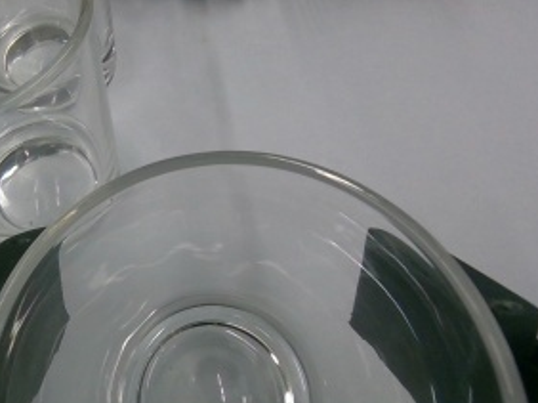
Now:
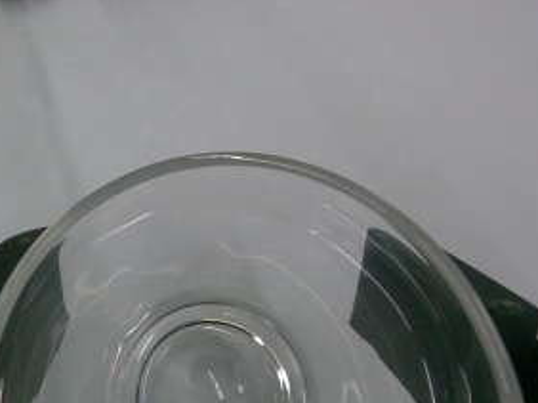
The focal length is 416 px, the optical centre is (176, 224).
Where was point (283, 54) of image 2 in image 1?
[483, 119]
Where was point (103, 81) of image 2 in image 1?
[281, 105]
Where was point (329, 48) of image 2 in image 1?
out of view
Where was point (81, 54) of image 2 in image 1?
[260, 71]
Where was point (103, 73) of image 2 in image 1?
[282, 97]
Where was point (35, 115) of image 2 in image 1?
[206, 125]
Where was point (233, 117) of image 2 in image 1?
[420, 177]
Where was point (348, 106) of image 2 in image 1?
out of view
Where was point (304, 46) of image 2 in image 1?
[508, 115]
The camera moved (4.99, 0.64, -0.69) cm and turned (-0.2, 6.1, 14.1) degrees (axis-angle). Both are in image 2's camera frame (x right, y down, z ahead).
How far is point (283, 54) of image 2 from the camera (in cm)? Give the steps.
Match in image 1: (483, 119)
Lens distortion: small
Without the rotation = (483, 119) rotated by (0.2, -6.1, -14.1) degrees = (388, 62)
Parallax in x = 388 - 283 = 105 px
Pixels from centre = 388 - 176 = 212 px
Depth = (focal length · move right - pixels from centre · move ahead) / parallax = (416 · 4.99 - 212 · (-0.69)) / 105 = (2075.84 - (-146.28)) / 105 = 2222.12 / 105 = 21.2 cm
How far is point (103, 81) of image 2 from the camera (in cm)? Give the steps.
Match in image 1: (281, 105)
Lens distortion: small
Without the rotation = (281, 105) rotated by (0.2, -6.1, -14.1) degrees = (204, 89)
Parallax in x = 204 - 103 = 101 px
Pixels from centre = 204 - 176 = 28 px
Depth = (focal length · move right - pixels from centre · move ahead) / parallax = (416 · 4.99 - 28 · (-0.69)) / 101 = (2075.84 - (-19.32)) / 101 = 2095.16 / 101 = 20.7 cm
